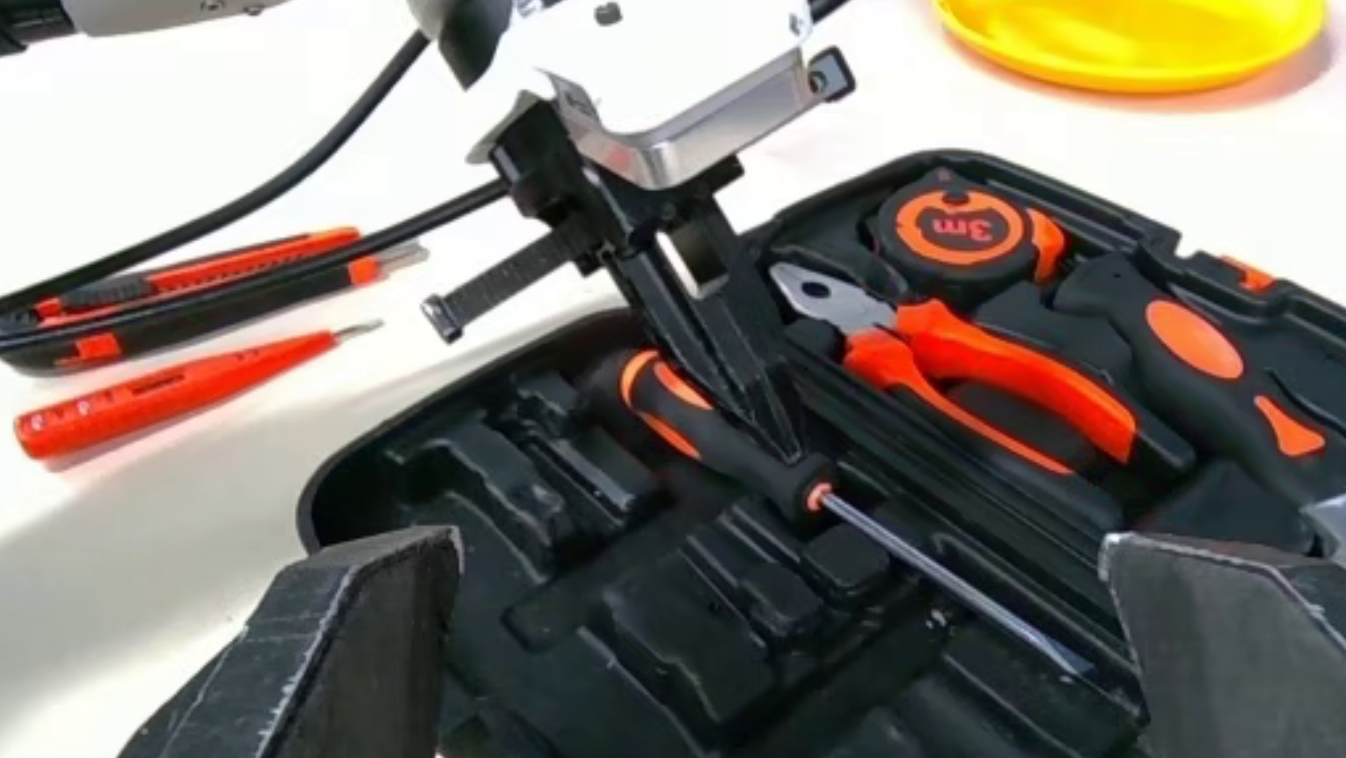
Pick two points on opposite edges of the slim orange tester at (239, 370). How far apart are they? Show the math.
Real span ~ 12.0 cm
Opposite edges: (22, 443), (377, 325)
Apparent span = sqrt((377 - 22)**2 + (443 - 325)**2) = 374 px
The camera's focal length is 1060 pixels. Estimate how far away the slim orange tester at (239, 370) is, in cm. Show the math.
Distance from the camera = focal length * real span / apparent span = 1060 * 12.0 / 374 = 34.0 cm
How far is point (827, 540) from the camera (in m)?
0.28
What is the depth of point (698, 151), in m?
0.20
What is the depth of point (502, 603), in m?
0.28
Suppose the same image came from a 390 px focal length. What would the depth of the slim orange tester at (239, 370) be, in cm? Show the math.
Distance from the camera = focal length * real span / apparent span = 390 * 12.0 / 374 = 12.5 cm
